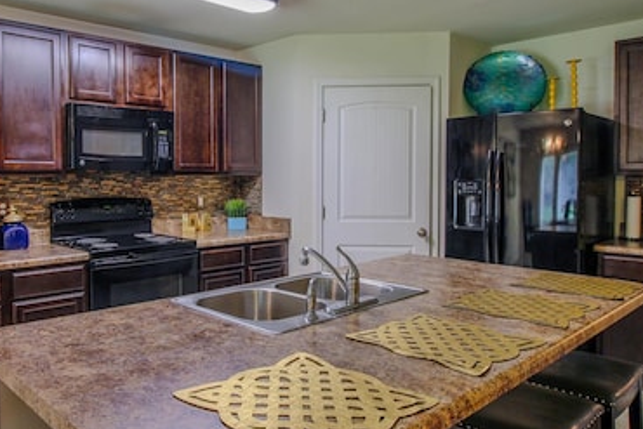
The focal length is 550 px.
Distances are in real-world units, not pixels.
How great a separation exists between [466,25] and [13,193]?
3175 millimetres

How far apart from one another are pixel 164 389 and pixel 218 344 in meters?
0.31

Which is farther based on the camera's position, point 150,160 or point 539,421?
point 150,160

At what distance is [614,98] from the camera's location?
3.78 m

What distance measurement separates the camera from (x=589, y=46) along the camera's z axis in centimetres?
410

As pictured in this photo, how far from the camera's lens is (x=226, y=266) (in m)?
3.65

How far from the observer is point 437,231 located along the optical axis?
4.09 metres

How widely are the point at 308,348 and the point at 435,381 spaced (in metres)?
0.33

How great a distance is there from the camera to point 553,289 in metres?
2.18

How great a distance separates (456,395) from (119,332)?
88cm

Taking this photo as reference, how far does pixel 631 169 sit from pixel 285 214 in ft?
7.39

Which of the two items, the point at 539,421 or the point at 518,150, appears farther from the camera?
the point at 518,150

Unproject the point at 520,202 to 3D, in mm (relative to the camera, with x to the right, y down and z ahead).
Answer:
(1215, -79, 3600)

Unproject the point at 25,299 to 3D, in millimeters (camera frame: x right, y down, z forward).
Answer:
(-1523, 439, 2645)

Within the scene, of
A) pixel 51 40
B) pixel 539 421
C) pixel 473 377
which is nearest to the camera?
pixel 473 377

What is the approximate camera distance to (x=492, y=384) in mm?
1234

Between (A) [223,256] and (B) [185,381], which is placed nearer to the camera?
(B) [185,381]

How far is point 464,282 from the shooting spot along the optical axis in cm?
228

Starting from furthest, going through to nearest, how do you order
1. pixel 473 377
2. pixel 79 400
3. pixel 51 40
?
pixel 51 40 → pixel 473 377 → pixel 79 400

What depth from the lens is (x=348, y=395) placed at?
1100mm

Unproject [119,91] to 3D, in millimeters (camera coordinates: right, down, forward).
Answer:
(-1282, -779, 3302)

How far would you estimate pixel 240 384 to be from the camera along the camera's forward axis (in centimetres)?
113

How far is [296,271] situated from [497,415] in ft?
8.31
